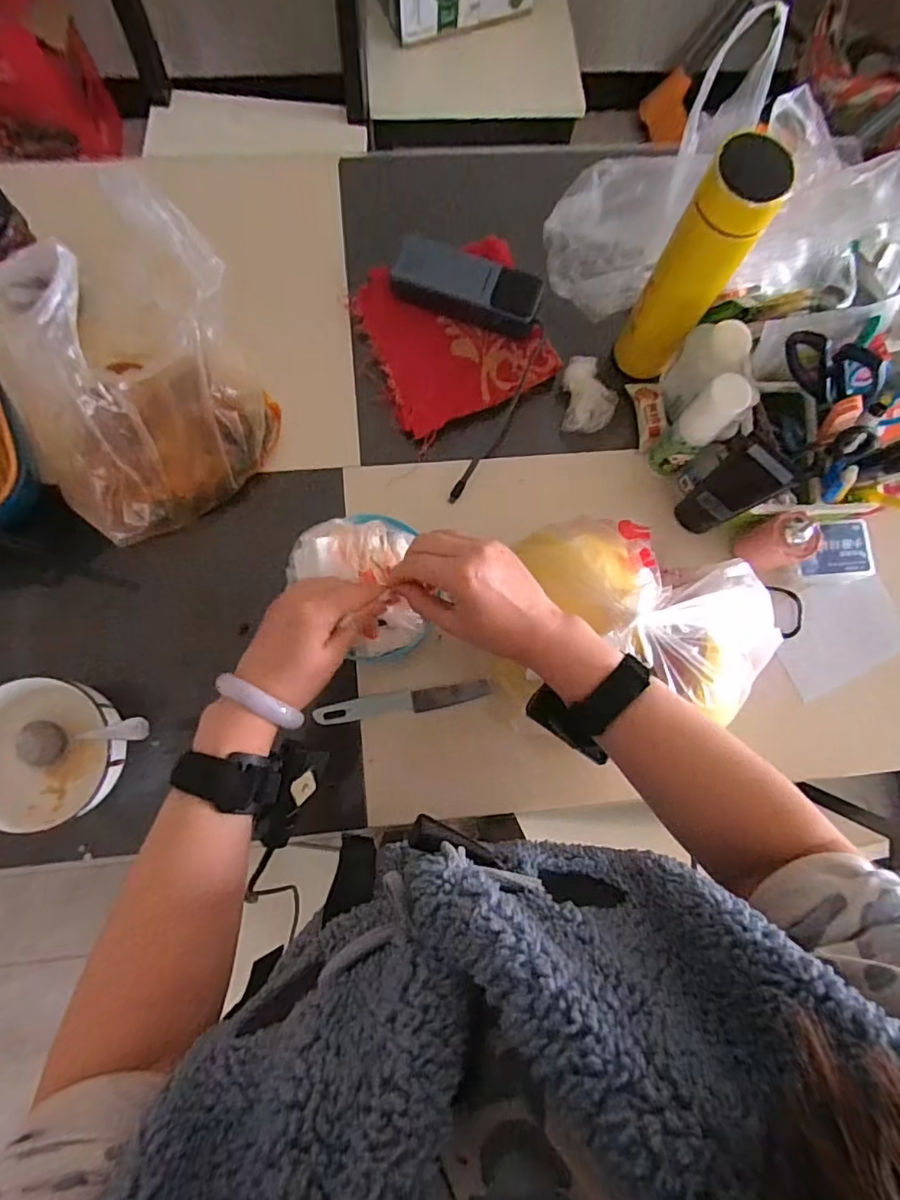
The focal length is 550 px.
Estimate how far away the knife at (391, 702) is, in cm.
55.7
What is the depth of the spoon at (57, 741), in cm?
47.2
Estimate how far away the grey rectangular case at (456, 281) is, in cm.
59.0
